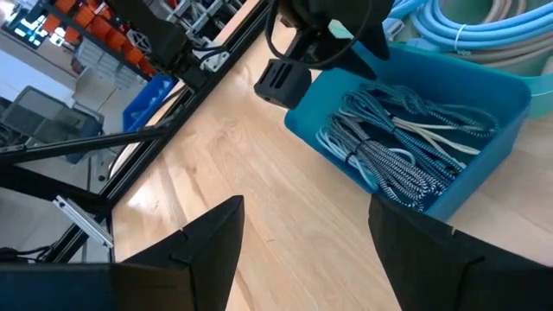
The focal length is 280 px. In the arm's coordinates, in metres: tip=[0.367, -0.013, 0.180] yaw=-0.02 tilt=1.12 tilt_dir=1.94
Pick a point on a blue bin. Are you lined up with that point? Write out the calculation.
Blue bin: pixel (452, 81)
Going straight down, the gripper lands at: (430, 284)
Offset right in the picture: about 0.075 m
Offset up in the picture: about 0.145 m
Picture right, in the arm's axes = (cos(yaw), sin(yaw)) = (cos(-0.02), sin(-0.02)) = (1.000, -0.020)
Picture up, in the arm's axes = (-sin(yaw), cos(yaw)) = (0.020, 1.000)
Move = offset right * picture right + offset up * picture up = 0.075 * (1.000, -0.020) + 0.145 * (0.020, 1.000) = (0.078, 0.143) m
Target = tip + move = (0.367, -0.013) + (0.078, 0.143) = (0.445, 0.130) m
Length of the move = sqrt(0.078^2 + 0.143^2) = 0.163 m
Lined up (within 0.02 m)? 0.163 >= 0.02, so no
